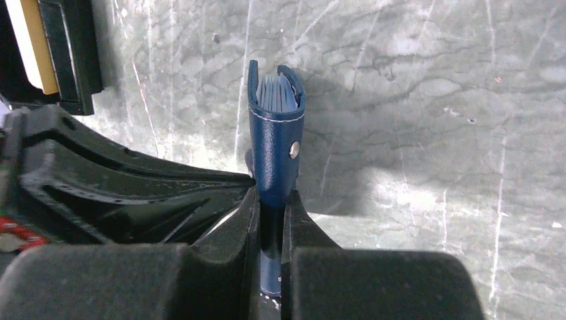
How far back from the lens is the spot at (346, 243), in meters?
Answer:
0.195 m
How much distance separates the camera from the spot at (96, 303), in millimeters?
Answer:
29 mm
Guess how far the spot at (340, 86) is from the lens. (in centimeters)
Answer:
15.6 cm
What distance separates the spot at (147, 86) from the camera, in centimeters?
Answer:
26.5 cm
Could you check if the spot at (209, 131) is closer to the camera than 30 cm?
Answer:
yes
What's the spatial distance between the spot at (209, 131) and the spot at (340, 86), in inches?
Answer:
4.8 in
